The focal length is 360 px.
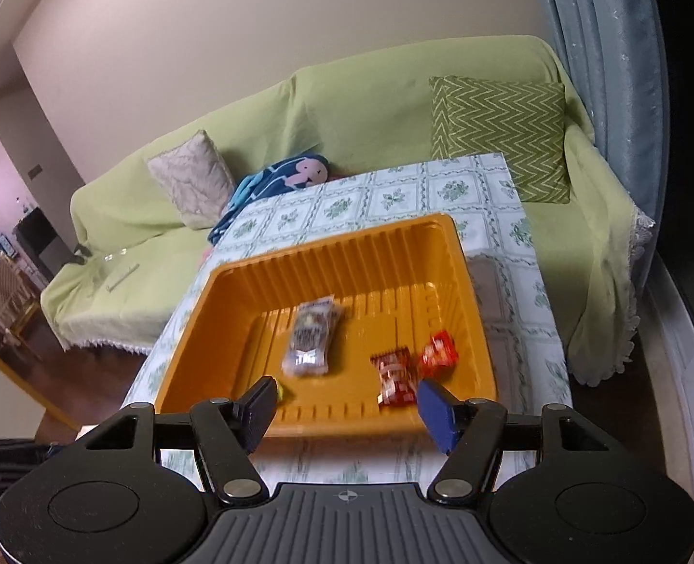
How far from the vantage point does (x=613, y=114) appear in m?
0.683

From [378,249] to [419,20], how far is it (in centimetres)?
117.4

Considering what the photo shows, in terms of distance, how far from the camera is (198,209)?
57.05 inches

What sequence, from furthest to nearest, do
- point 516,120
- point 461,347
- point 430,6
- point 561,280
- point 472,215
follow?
point 430,6, point 516,120, point 561,280, point 472,215, point 461,347

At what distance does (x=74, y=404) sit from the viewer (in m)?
1.707

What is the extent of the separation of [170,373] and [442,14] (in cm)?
137.0

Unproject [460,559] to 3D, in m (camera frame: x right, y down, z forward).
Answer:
(0.016, 0.039, 0.038)

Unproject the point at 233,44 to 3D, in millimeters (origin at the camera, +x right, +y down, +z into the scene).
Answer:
(-483, -1022, 1241)

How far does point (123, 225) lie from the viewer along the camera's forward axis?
1817mm

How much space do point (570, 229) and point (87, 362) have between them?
107.48 inches

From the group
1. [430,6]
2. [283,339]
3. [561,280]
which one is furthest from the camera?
[430,6]

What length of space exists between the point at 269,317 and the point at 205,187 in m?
1.138

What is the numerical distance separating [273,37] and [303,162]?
0.611 m

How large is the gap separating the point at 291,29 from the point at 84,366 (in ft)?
7.748

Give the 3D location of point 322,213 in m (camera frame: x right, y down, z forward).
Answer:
(-0.037, -0.105, 0.551)

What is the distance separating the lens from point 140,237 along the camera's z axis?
183.3 cm

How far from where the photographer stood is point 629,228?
589 millimetres

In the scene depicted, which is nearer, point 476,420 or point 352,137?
point 476,420

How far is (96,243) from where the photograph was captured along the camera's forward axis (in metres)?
1.972

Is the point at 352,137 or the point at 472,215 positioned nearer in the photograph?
the point at 472,215

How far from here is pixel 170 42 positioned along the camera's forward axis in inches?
49.91

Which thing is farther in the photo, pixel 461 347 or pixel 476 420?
pixel 461 347

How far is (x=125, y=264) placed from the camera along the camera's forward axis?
1730 millimetres
